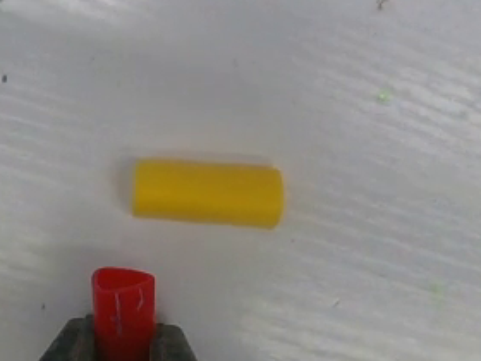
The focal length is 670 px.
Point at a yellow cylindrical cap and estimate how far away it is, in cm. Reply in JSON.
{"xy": [181, 191], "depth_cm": 13.5}
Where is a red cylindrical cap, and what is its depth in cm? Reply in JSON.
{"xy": [124, 320], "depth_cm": 13.7}
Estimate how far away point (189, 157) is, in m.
0.141
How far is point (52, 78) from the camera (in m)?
0.137
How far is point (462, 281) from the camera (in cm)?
14.9
